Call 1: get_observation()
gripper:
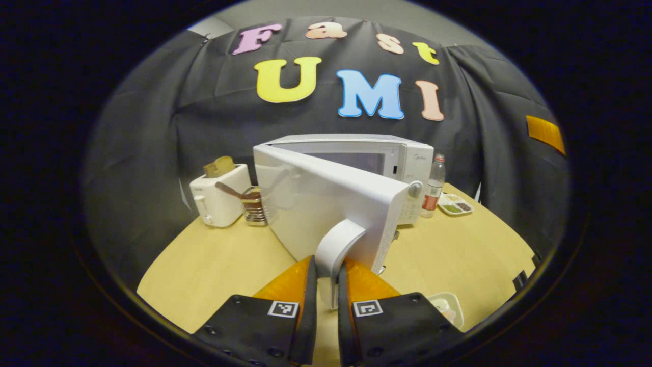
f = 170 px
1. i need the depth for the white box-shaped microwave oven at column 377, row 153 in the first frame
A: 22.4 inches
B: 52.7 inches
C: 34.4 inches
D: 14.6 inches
D
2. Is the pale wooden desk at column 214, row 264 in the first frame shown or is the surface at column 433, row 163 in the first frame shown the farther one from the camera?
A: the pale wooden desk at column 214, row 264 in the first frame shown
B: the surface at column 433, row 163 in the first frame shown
B
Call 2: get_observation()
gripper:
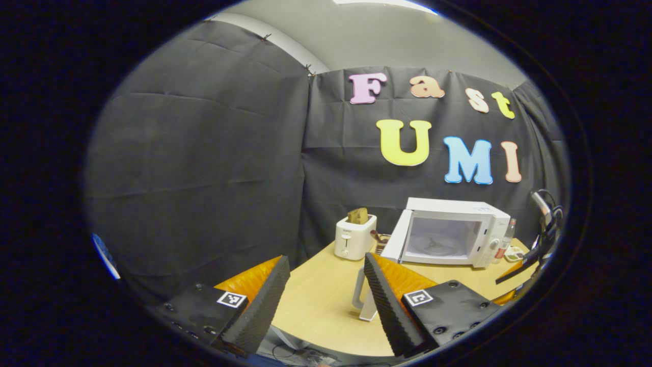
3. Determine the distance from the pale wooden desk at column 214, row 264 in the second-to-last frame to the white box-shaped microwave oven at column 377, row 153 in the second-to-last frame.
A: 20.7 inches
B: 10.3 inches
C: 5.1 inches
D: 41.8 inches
A
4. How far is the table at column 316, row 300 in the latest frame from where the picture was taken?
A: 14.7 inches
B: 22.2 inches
A
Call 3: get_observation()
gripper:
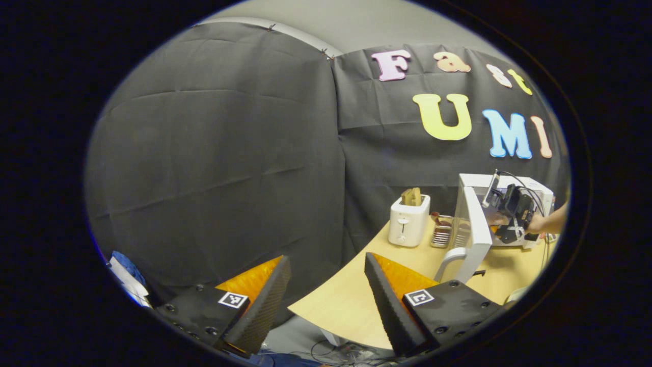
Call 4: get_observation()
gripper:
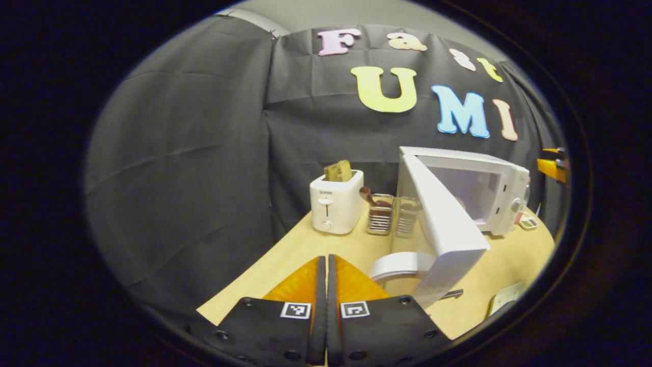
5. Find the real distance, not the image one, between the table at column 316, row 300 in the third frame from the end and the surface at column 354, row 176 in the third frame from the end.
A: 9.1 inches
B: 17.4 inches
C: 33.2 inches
C
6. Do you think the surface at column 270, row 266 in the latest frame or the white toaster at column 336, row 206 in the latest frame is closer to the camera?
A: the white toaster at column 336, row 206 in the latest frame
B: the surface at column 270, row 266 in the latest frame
B
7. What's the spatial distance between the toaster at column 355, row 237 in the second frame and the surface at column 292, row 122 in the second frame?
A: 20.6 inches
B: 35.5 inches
B
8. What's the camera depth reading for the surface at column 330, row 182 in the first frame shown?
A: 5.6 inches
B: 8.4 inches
A
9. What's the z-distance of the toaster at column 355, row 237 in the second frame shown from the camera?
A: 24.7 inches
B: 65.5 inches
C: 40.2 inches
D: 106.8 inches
A
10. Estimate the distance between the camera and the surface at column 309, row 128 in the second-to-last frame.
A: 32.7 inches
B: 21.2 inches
A
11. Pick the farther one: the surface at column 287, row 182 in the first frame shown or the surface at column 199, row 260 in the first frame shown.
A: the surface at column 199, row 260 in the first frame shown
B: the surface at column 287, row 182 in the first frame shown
A
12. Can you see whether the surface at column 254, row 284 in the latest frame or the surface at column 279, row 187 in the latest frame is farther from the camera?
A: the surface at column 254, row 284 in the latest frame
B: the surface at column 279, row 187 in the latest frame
B
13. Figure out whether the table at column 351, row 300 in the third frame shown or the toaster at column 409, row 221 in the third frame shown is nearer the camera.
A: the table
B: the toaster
A
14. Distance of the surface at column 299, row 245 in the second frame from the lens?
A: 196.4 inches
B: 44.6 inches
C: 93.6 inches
B
